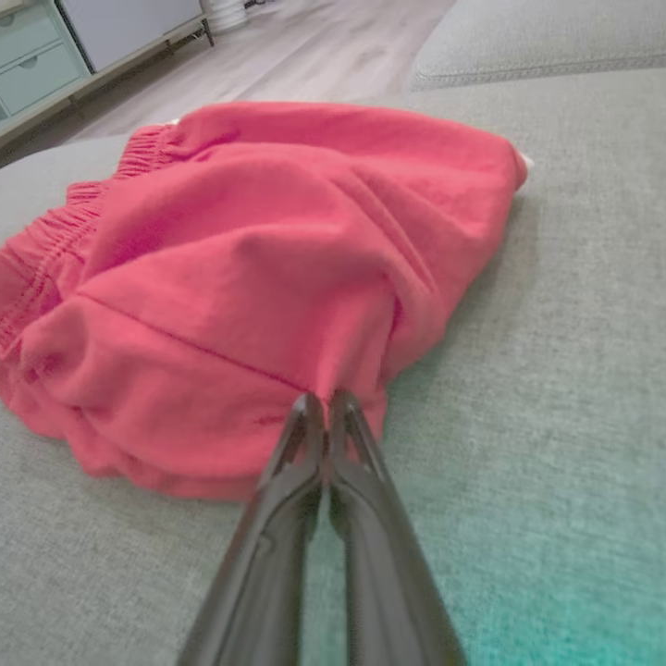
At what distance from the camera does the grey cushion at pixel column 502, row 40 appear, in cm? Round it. 42 centimetres.
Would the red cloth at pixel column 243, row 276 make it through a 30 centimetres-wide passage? Yes.
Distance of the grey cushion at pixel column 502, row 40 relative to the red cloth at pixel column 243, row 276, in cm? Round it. 47 centimetres.
